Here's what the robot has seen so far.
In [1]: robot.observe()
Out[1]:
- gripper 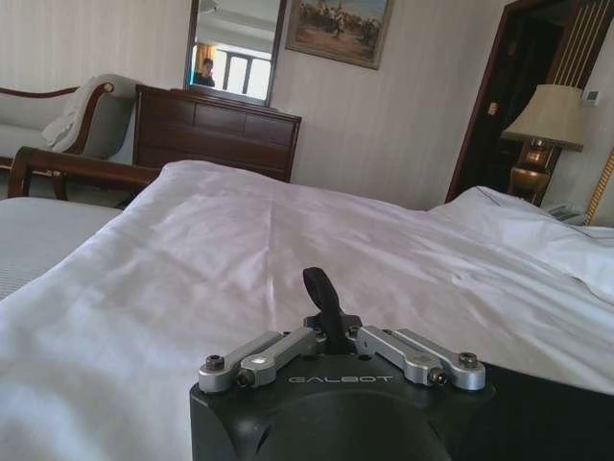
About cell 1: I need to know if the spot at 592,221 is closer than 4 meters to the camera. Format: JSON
{"value": true}
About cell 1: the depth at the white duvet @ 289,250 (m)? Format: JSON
{"value_m": 0.7}
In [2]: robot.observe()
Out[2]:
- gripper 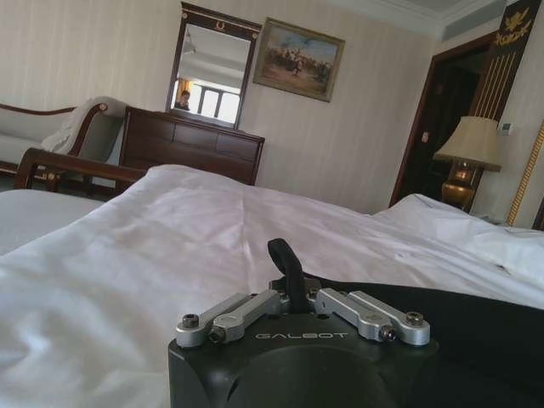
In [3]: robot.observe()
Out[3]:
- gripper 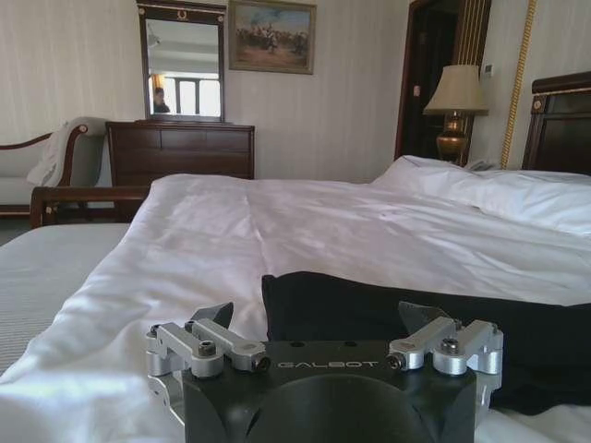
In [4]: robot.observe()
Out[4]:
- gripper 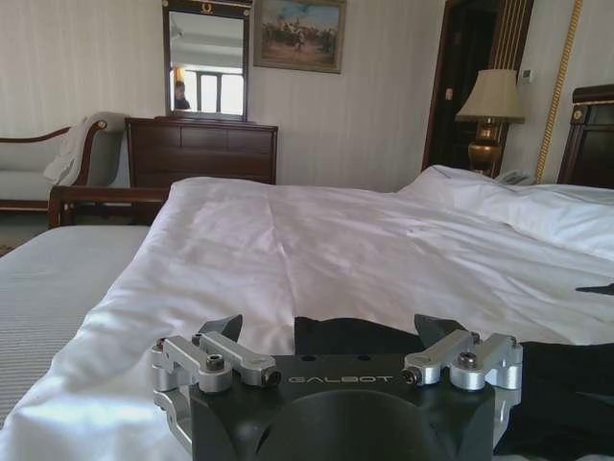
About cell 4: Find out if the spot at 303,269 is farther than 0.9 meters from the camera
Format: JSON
{"value": false}
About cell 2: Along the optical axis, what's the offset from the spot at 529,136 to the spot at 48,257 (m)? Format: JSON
{"value_m": -1.8}
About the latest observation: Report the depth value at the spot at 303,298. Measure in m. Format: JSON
{"value_m": 0.6}
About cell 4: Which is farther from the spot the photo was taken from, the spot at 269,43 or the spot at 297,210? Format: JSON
{"value": "spot at 269,43"}
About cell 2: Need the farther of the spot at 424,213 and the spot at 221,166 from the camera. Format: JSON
{"value": "spot at 221,166"}
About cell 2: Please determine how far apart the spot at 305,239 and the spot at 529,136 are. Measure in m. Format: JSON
{"value_m": 2.2}
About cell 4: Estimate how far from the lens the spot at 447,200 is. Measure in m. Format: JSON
{"value_m": 1.5}
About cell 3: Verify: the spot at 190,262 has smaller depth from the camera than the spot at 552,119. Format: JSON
{"value": true}
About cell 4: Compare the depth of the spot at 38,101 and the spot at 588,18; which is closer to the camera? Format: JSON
{"value": "spot at 588,18"}
